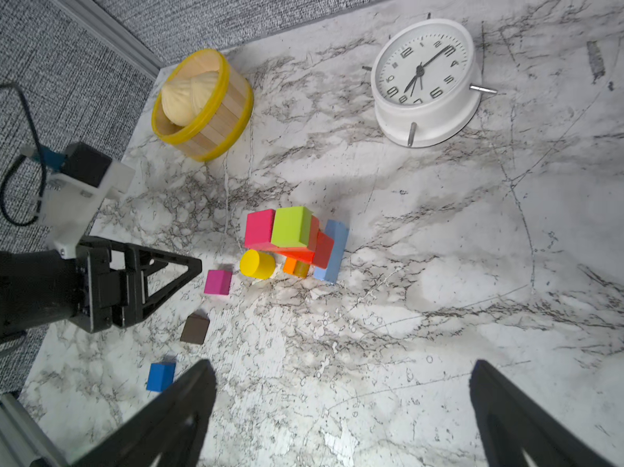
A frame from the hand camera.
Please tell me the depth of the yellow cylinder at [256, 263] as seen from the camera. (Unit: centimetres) It's 30.4 centimetres away.
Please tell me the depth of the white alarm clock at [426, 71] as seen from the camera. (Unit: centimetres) It's 26.7 centimetres away.
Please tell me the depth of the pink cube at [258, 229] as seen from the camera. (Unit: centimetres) It's 23.6 centimetres away.
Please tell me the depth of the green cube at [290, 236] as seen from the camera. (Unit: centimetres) It's 22.1 centimetres away.
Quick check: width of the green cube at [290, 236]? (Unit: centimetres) roughly 3.3 centimetres
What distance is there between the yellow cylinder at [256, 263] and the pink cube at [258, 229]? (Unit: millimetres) Somewhere around 81 millimetres.
